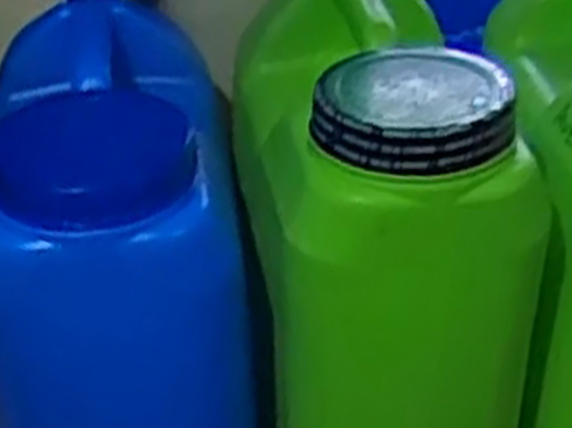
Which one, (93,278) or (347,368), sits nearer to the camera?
(93,278)

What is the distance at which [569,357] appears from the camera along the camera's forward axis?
2.710 feet

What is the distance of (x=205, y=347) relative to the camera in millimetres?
749

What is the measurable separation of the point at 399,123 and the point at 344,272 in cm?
9.6

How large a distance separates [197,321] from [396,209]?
0.483ft

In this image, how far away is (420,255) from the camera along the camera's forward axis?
705 millimetres

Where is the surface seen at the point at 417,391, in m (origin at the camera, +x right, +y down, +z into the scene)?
(0.091, 0.123, 0.792)

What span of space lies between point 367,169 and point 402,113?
0.039 meters

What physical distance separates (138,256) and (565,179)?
297 millimetres

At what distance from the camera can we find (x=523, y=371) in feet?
2.664

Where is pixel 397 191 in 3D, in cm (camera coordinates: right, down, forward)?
(6.7, -1.3, 69.6)

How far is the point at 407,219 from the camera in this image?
26.92 inches

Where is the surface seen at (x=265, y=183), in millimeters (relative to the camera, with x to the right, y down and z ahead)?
(-14, -20, 778)

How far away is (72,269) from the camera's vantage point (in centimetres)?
68.2

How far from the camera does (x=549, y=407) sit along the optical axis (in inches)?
33.68

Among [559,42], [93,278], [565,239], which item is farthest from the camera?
[559,42]

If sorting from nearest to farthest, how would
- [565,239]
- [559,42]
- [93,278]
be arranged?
[93,278]
[565,239]
[559,42]

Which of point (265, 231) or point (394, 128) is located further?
point (265, 231)

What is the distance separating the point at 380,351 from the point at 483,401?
10.1 cm

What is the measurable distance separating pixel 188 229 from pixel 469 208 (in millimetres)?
169

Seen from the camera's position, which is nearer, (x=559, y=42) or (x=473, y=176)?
(x=473, y=176)

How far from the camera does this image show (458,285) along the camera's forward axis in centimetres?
73.5

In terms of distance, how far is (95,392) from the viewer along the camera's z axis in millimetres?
769
